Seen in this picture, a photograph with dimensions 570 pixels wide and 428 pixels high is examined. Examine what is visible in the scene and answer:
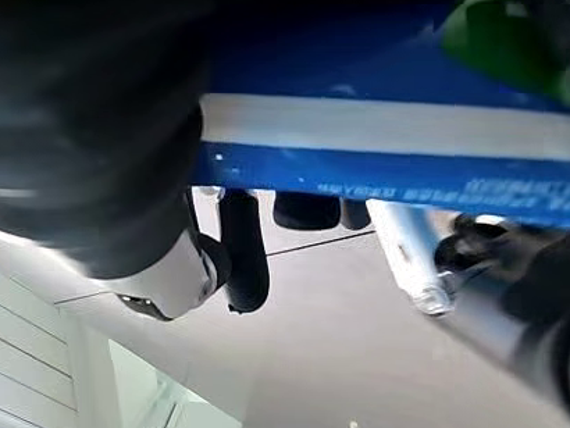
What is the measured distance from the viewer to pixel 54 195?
0.07 meters

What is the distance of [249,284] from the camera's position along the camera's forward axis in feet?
0.50

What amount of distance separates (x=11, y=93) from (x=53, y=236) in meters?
0.03

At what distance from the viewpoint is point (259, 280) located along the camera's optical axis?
0.509 feet

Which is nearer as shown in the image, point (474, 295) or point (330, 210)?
point (330, 210)

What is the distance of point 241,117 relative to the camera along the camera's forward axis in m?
0.11

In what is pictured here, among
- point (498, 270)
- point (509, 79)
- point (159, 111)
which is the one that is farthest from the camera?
point (498, 270)

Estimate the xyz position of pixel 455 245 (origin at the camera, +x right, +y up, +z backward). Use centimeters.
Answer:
(7.9, -1.5, -21.0)

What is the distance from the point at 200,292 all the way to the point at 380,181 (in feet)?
0.20

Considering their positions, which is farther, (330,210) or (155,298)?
(330,210)

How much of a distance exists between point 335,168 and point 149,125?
0.159 feet

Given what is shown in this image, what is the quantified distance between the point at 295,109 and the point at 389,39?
0.03 meters

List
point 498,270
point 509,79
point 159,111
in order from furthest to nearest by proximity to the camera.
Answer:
point 498,270 → point 509,79 → point 159,111

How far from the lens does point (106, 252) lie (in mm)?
88

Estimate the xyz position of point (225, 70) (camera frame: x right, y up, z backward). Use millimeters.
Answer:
(-14, 34, -109)

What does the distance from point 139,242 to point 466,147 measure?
7.5 centimetres

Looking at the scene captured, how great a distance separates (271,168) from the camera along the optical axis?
111 mm

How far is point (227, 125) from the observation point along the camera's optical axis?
0.11 m

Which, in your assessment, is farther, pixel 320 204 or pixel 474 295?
pixel 474 295

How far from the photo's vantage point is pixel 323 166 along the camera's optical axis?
0.11m

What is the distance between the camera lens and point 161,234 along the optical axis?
9.5 cm

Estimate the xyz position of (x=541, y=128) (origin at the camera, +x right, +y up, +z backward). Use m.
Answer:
(0.058, 0.019, -0.107)
